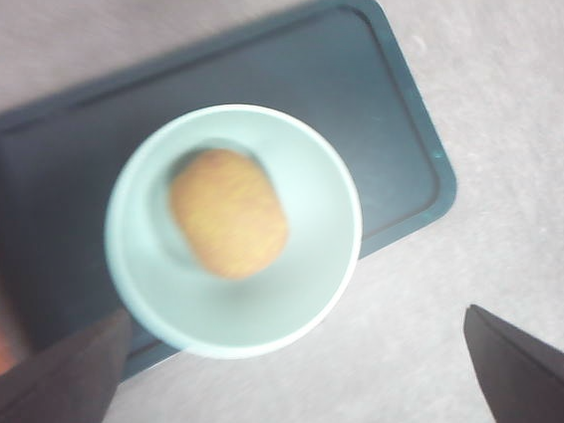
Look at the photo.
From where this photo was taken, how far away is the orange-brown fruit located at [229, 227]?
around 228 millimetres

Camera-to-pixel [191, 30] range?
around 286 millimetres

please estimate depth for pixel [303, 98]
around 290 millimetres

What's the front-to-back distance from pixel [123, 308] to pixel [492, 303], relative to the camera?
around 40 millimetres

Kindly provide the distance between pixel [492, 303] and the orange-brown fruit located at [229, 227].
around 194 millimetres

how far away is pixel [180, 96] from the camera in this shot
around 278 millimetres

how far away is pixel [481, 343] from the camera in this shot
around 110 millimetres

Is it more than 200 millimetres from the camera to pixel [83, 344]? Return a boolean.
false

